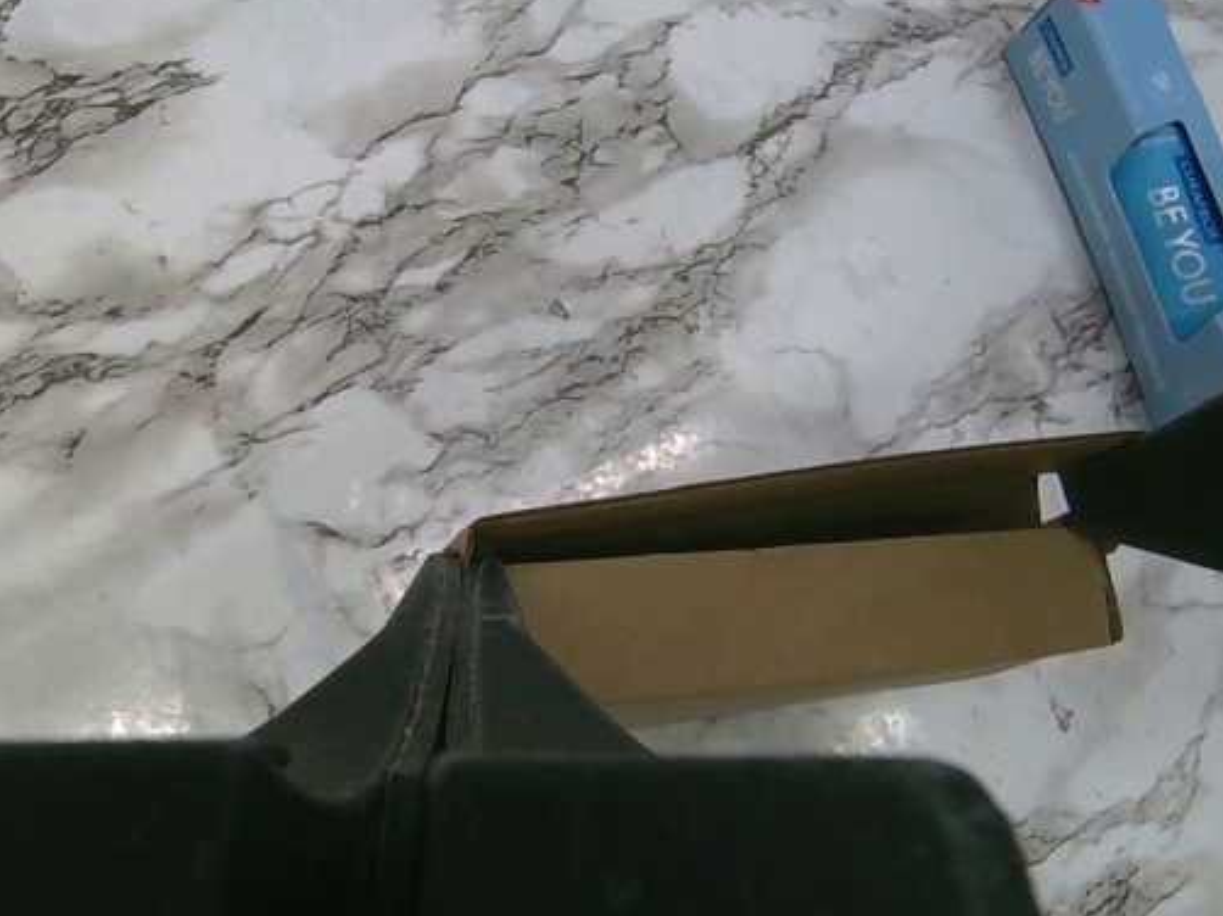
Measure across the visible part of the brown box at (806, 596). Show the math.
Real span ≈ 4.0 cm
Opposite edges: (788, 474), (821, 695)
Apparent span = √((821 - 788)² + (695 - 474)²) = 223 px
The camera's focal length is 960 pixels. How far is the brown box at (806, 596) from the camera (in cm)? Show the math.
Depth = focal length × real span / apparent span = 960 × 4.0 / 223 = 17.2 cm
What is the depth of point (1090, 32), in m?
0.313
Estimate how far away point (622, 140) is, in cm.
29.5
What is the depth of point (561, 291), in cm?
27.3
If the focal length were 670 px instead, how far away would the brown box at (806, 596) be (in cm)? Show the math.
Depth = focal length × real span / apparent span = 670 × 4.0 / 223 = 12.0 cm
